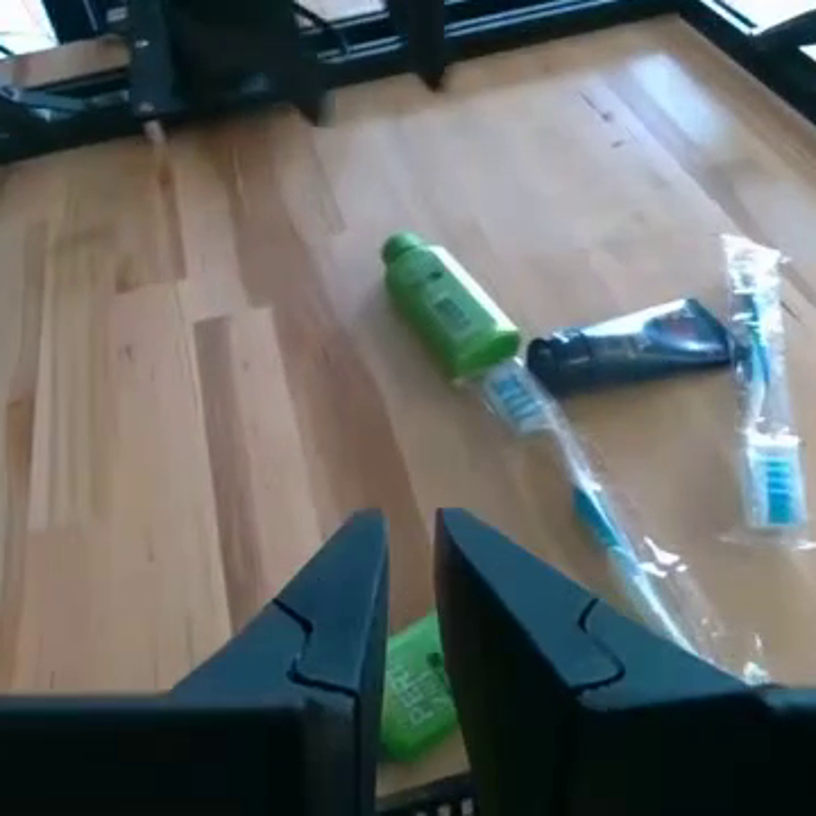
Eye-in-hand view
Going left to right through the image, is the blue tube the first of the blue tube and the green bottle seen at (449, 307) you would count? no
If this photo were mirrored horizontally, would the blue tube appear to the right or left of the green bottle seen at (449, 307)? left
